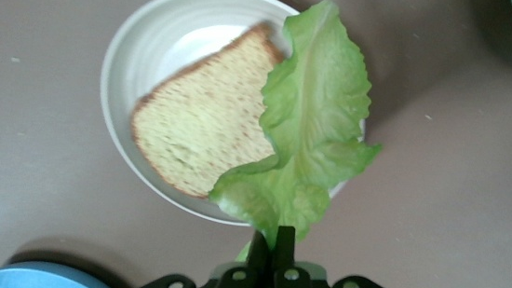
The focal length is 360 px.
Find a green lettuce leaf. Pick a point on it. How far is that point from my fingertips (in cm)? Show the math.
Where the fingertips would meet: at (276, 248), depth ≈ 16.4 cm
Green lettuce leaf: at (317, 102), depth ≈ 14.7 cm
Ahead = object depth − fingertip depth = 14.7 − 16.4 = -1.7 cm
Right of the fingertips ≈ 1.8 cm
Down from the fingertips ≈ -6.6 cm
Straight-line distance = √(ahead² + right² + down²) = √((-1.7)² + 1.8² + (-6.6)²) = 7.0 cm
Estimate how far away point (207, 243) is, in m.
0.37
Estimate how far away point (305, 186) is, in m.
0.15
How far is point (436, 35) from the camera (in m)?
0.25
